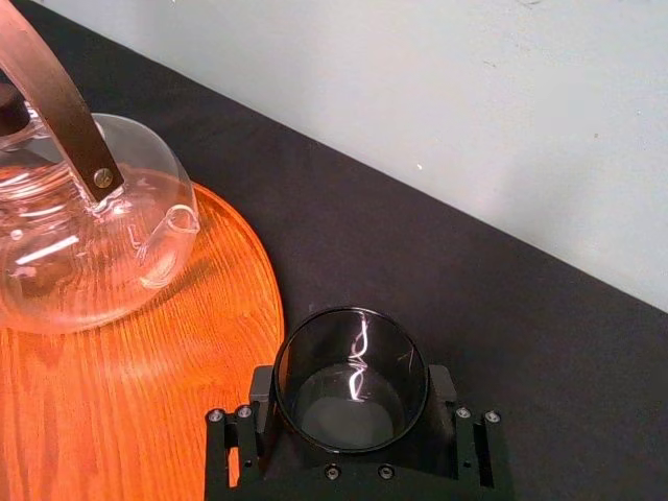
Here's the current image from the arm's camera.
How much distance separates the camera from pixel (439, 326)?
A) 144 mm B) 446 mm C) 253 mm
C
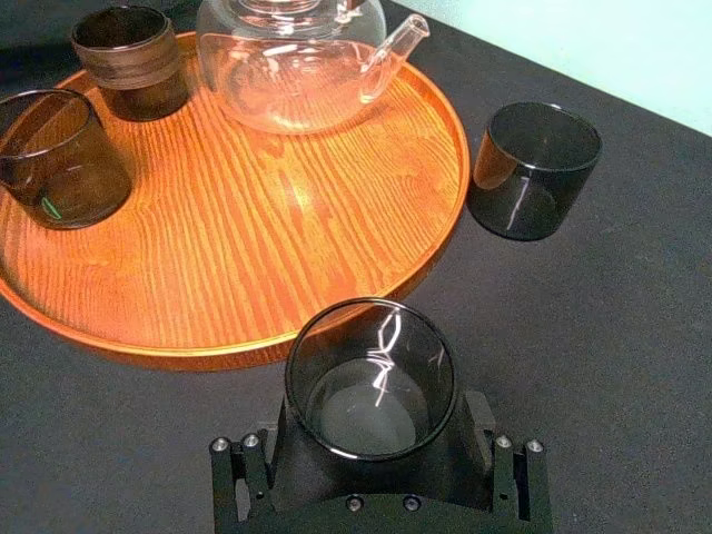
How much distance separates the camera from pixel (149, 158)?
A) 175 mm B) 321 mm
B
